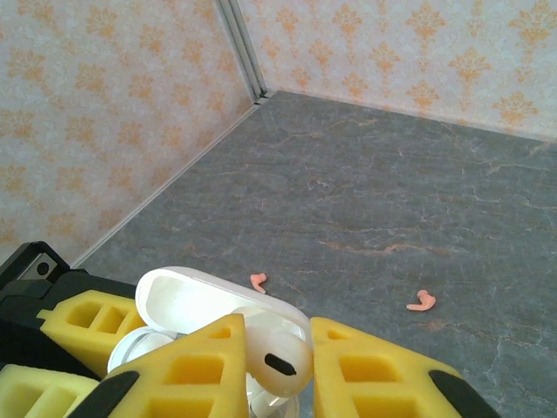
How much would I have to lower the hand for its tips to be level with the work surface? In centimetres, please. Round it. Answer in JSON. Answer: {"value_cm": 31}
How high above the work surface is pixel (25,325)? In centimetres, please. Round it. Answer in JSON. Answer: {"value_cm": 31}
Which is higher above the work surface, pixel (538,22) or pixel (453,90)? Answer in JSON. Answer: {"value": "pixel (538,22)"}
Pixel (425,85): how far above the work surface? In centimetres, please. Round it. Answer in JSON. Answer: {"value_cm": 5}
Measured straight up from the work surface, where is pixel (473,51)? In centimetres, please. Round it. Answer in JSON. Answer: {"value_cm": 12}
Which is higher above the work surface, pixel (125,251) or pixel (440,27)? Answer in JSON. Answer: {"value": "pixel (440,27)"}
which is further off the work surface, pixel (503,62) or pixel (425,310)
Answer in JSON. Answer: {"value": "pixel (503,62)"}
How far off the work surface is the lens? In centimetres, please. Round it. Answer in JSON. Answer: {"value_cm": 40}
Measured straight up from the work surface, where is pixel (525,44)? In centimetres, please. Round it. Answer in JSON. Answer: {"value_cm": 13}
